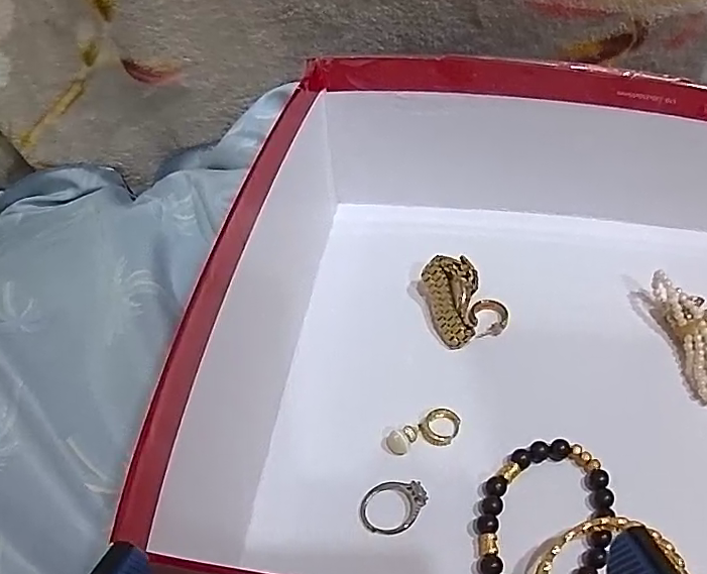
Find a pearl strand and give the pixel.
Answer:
(696, 346)

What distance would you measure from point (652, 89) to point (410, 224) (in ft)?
0.470

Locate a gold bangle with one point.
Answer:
[595,553]

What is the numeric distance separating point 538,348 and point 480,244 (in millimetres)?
72

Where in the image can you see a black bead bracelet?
[541, 509]

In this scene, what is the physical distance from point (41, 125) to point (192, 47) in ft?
0.416

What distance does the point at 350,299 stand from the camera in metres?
0.291

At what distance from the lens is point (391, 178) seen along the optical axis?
327 millimetres

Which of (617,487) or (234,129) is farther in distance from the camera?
(234,129)

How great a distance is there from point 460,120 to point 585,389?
0.142 meters

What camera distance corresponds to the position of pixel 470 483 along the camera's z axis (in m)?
0.218

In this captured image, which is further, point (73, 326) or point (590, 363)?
point (73, 326)

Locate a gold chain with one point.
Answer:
(453, 309)

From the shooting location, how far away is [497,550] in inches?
7.73

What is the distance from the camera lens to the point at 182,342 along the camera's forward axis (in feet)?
0.537

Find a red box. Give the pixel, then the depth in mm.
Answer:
(213, 328), 185 mm

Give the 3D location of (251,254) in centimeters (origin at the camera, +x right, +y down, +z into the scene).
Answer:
(-3.6, -1.2, 21.6)

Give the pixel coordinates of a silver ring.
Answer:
(392, 506)

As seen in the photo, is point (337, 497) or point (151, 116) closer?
point (337, 497)

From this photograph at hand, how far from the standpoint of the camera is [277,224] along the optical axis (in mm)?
247

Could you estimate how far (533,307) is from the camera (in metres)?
0.280

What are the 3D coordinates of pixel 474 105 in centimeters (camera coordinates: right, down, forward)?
(5.8, -8.9, 28.9)

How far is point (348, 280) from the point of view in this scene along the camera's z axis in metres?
0.300
